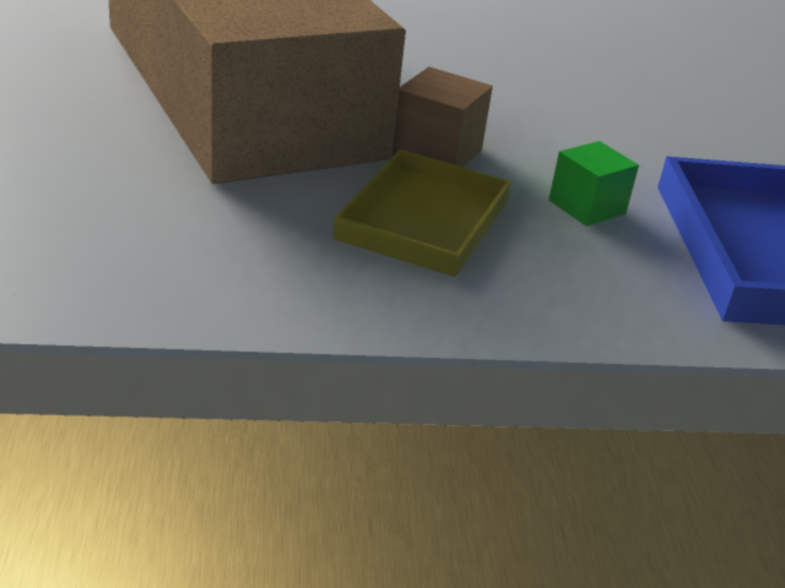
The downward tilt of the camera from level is 35°.
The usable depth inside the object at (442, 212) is 0.008 m.
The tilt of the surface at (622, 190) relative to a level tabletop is 90°.
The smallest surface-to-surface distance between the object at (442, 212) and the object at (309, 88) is 0.008 m.
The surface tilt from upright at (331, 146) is 0°.
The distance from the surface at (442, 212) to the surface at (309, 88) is 0.073 m.
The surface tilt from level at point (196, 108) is 90°.
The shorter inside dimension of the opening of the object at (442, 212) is 0.047 m.
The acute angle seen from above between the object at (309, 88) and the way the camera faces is 30°.
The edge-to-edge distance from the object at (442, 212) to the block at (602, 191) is 0.018 m.
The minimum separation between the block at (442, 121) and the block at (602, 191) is 0.042 m.
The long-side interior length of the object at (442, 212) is 0.062 m.
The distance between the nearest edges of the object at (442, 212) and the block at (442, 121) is 0.008 m.
